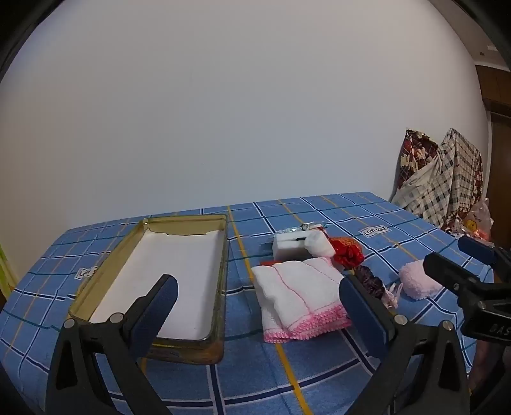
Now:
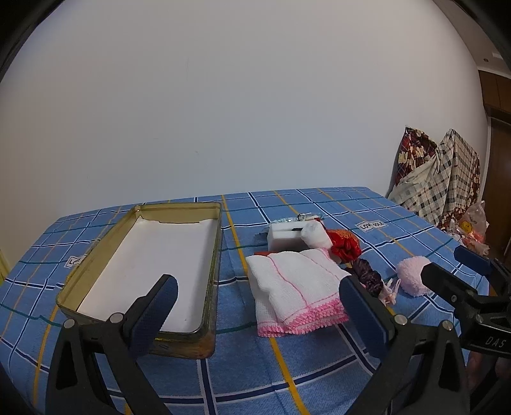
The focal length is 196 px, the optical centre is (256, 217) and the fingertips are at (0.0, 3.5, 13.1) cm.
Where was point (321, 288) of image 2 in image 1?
[324, 295]
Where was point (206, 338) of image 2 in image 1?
[214, 345]
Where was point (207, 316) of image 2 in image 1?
[215, 324]
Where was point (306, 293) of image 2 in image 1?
[310, 300]
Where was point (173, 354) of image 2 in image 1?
[184, 361]
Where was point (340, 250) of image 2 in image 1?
[343, 257]
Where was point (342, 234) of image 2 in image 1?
[345, 242]
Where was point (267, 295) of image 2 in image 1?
[272, 303]
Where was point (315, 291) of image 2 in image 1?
[318, 298]
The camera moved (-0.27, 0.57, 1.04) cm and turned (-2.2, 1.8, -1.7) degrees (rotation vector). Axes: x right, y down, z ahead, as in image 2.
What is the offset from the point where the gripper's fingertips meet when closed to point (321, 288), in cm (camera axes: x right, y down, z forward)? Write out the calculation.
Match in image 1: (324, 295)
Lens distortion: too large to triangulate
Depth by eye: about 17.5 cm
Right of the camera: about 6.3 cm
Down from the camera: about 7.0 cm
From the fingertips = (right, down, depth) - fingertips = (6.3, 7.0, 17.5) - (0.0, 3.5, 13.1) = (6.3, 3.5, 4.4) cm
Is that point where the fingertips would close? no
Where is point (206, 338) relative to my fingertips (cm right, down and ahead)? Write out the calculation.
Match in image 1: (214, 345)
Lens distortion: too large to triangulate
Depth by eye: about 13.7 cm
Right of the camera: about -4.2 cm
Down from the camera: about 10.1 cm
From the fingertips = (right, down, depth) - fingertips = (-4.2, 10.1, 13.7) - (0.0, 3.5, 13.1) = (-4.2, 6.6, 0.6) cm
Is that point where the fingertips would close? no
